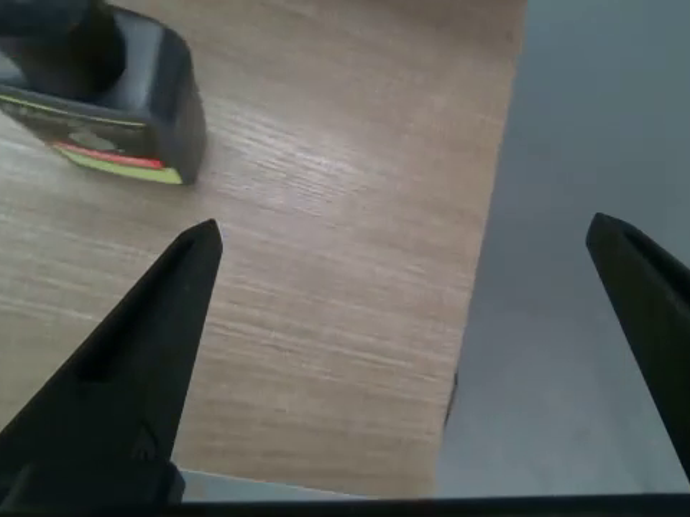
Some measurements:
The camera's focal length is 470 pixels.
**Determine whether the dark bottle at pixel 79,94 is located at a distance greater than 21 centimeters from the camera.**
no

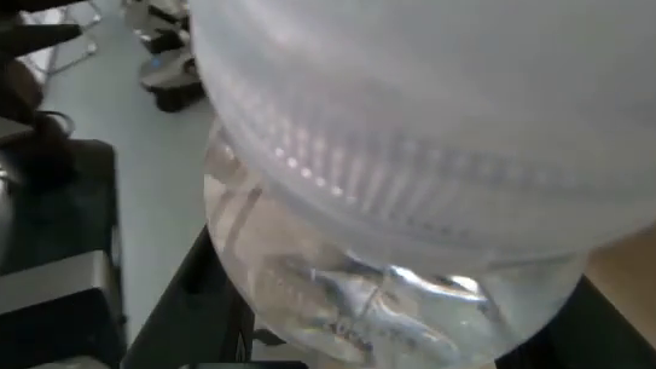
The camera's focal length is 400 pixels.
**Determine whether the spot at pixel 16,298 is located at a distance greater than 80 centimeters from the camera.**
no

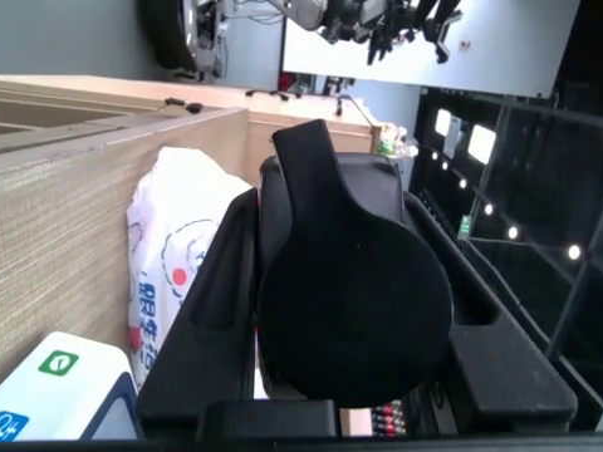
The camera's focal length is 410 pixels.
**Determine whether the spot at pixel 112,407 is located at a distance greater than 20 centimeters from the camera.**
yes

